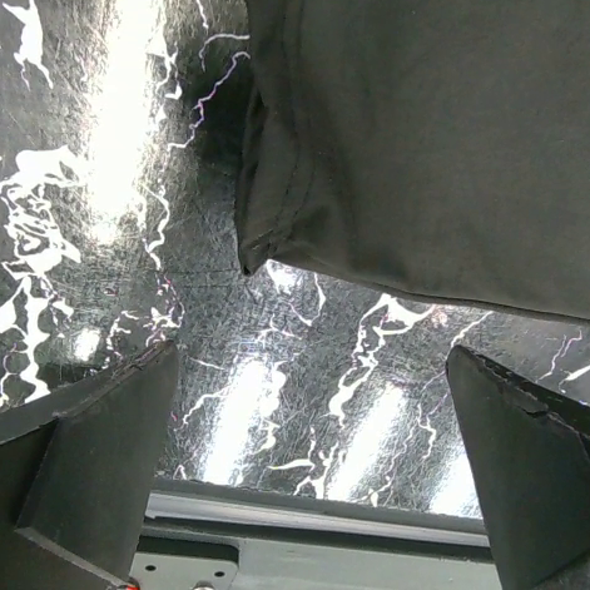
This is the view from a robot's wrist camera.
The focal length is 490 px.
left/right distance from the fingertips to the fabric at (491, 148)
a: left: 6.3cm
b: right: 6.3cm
b

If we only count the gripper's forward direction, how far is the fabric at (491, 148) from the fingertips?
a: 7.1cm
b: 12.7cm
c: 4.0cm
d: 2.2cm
a

